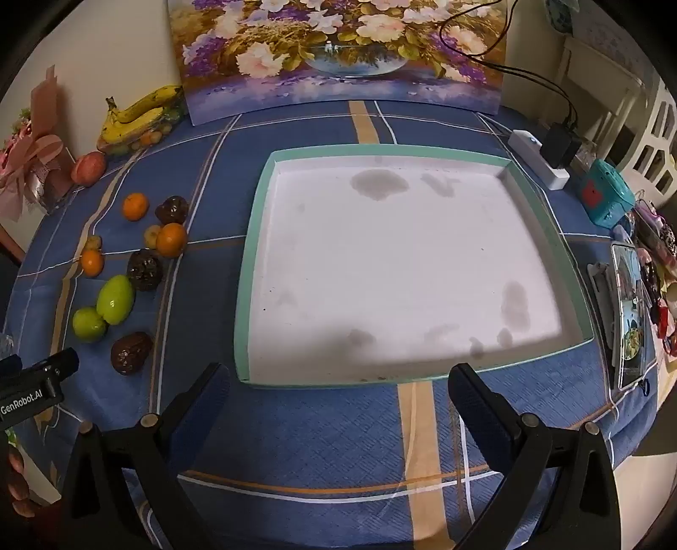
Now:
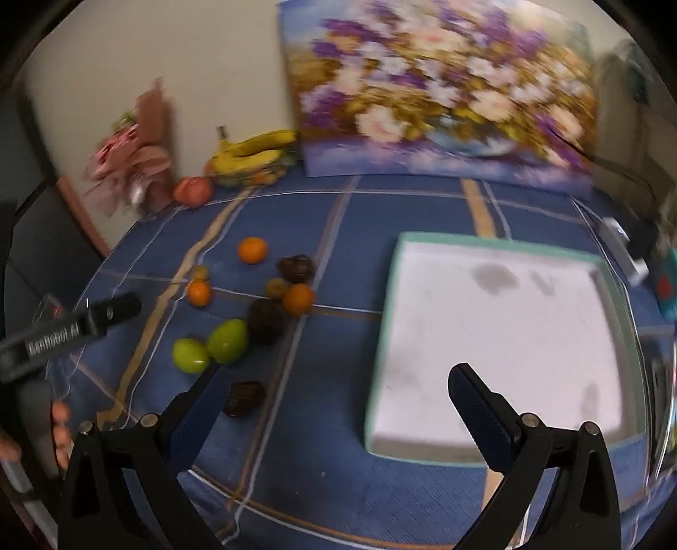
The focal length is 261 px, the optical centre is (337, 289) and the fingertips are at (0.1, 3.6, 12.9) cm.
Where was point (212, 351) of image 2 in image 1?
[103, 314]
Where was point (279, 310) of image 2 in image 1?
[156, 256]
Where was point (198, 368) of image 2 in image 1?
[95, 335]
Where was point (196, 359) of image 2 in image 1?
[91, 326]
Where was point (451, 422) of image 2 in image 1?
[341, 338]
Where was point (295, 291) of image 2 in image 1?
[166, 232]
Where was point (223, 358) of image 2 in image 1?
[113, 317]
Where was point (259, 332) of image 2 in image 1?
[139, 282]
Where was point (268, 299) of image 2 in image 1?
[148, 249]
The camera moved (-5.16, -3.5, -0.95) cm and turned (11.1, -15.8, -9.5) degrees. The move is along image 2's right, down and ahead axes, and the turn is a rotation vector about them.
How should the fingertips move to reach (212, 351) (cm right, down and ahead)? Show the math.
Match in image 1: (103, 314)
Lens distortion: too large to triangulate
Estimated depth: about 23.5 cm
Right of the camera: about -12.5 cm
Down from the camera: about 6.2 cm
Offset = (right, down, depth) - fingertips = (-12.5, 6.2, 23.5) - (0.1, 3.6, 12.9) = (-12.6, 2.6, 10.6) cm
Between the fingers? no
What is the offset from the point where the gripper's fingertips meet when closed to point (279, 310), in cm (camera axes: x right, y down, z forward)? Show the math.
Match in image 1: (156, 256)
Lens distortion: too large to triangulate
Estimated depth: about 27.4 cm
Right of the camera = (x - centre x) * depth / focal length = (279 - 337) * 27.4 / 261 = -6.1 cm
Down from the camera = (y - centre y) * depth / focal length = (310 - 289) * 27.4 / 261 = 2.2 cm
Offset = (right, down, depth) - fingertips = (-6.1, 2.2, 27.4) - (0.1, 3.6, 12.9) = (-6.2, -1.4, 14.5) cm
Between the fingers? no
